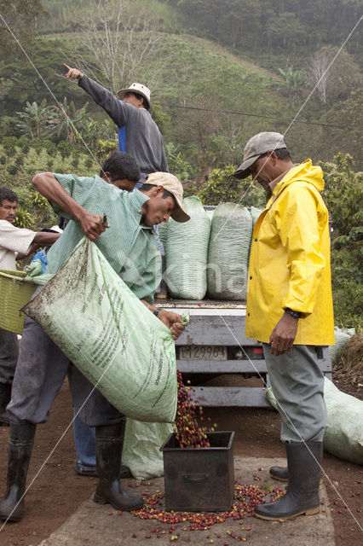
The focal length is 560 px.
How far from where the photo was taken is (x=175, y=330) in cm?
266

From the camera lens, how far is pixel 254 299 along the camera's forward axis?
8.72 feet

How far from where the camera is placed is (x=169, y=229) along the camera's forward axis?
4465 mm

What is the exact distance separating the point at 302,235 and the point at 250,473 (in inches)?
59.3

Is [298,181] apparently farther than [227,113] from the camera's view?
No

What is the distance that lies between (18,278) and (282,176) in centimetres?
140

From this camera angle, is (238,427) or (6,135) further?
(6,135)

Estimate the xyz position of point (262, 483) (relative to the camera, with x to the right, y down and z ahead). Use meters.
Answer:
(0.44, 1.13, 2.99)

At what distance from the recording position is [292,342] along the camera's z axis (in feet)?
7.86

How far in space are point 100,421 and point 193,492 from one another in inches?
21.7

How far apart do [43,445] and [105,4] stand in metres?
57.3

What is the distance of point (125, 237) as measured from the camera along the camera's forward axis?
260 centimetres

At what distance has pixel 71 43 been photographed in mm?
50156

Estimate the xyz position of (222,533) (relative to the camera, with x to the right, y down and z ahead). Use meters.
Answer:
(0.18, 1.13, 2.41)

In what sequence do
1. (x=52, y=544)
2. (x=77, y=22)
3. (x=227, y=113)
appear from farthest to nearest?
(x=77, y=22), (x=227, y=113), (x=52, y=544)

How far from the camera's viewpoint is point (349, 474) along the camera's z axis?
125 inches

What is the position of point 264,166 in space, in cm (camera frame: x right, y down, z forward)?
(40, -51, 267)

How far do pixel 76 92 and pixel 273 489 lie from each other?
3719cm

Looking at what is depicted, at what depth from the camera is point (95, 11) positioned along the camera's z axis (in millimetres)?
60438

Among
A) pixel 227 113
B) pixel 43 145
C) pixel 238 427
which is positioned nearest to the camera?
pixel 238 427

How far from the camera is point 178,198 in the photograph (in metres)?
2.70

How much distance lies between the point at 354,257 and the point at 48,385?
6.12m

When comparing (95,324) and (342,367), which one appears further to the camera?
(342,367)
